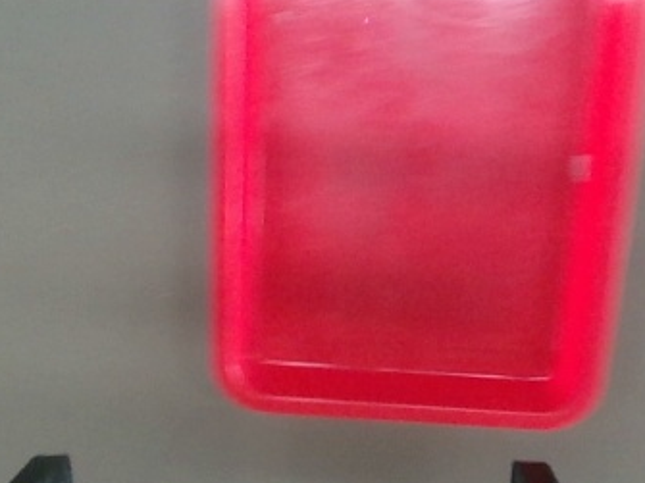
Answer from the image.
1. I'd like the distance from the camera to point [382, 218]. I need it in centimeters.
About 51.2 cm.
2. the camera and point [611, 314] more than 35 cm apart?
Yep.
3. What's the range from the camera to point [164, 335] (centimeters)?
About 55.1 cm.
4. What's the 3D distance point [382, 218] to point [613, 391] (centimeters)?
About 21.1 cm.
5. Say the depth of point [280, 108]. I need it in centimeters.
About 49.5 cm.
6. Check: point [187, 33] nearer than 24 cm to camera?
Nope.
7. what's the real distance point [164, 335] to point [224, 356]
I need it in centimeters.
About 5.9 cm.
